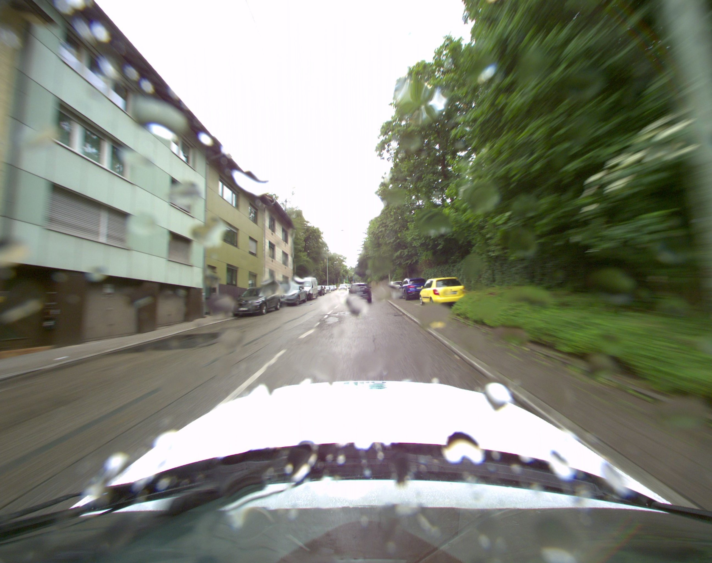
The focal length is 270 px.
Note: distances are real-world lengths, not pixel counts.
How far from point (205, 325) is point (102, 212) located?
5427 millimetres

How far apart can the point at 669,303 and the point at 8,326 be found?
1380cm

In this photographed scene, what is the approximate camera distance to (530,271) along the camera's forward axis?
32.3ft

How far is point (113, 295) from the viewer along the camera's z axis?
9.77 metres

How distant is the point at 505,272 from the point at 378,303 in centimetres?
1021

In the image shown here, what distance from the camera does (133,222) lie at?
34.1ft

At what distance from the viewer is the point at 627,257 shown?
374cm

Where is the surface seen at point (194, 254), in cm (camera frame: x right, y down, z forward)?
(-882, -132, 1407)

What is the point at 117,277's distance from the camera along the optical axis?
32.9 feet

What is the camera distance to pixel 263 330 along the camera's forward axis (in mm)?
9106

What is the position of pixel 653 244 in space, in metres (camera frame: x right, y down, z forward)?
(4.11, -0.49, 3.75)

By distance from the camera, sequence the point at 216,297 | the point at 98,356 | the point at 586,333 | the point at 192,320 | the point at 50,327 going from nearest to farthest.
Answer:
the point at 586,333 < the point at 98,356 < the point at 50,327 < the point at 192,320 < the point at 216,297

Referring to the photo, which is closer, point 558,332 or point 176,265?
point 558,332

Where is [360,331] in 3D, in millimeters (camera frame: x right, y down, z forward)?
(-18, 1563, 8273)

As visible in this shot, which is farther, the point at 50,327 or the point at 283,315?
the point at 283,315

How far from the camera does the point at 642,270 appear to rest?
3.95m

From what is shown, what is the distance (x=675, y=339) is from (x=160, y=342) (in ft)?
36.0

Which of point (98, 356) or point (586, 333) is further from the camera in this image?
point (98, 356)

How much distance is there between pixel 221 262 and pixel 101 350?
10085 millimetres

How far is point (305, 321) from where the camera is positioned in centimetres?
1097

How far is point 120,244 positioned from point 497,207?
43.3 feet

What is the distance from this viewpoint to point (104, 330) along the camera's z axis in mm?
9338

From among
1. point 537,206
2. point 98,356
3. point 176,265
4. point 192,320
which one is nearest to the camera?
point 537,206
